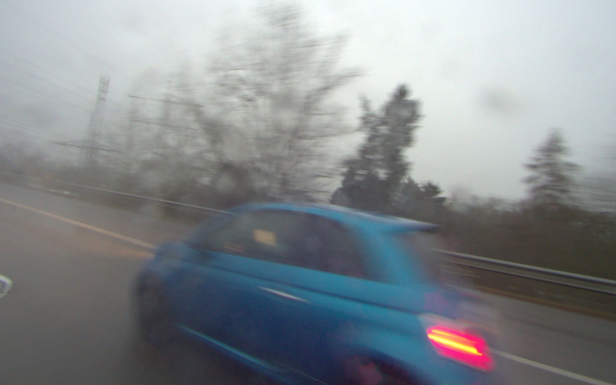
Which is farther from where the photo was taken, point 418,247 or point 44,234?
point 44,234

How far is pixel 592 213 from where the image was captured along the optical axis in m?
10.8

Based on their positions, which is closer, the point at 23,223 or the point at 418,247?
the point at 418,247

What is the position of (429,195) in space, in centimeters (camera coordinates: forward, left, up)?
(7317, -2770, 132)

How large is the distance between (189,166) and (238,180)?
5171 mm

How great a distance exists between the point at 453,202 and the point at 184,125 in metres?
64.7

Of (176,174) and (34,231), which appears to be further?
(176,174)

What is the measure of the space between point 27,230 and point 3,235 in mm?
988

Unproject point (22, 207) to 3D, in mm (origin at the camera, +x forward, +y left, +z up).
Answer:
(11607, 10525, -214)

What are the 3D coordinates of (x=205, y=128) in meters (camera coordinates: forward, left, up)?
(20.58, 6.74, 4.56)

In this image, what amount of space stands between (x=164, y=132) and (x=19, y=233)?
1899cm

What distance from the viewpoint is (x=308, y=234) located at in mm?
2337

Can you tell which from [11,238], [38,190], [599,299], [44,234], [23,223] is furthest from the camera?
[38,190]

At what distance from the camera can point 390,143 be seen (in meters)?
37.9

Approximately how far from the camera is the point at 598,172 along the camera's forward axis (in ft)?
35.2

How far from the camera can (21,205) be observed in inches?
474

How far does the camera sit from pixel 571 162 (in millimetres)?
35088

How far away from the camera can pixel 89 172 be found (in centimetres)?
2649

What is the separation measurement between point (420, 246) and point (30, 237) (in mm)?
8087

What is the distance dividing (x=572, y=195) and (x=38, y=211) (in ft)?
58.8

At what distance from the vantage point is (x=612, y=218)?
10.7 metres

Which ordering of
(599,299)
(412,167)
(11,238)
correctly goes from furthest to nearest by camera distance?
1. (412,167)
2. (599,299)
3. (11,238)

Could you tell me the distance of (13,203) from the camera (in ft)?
40.5
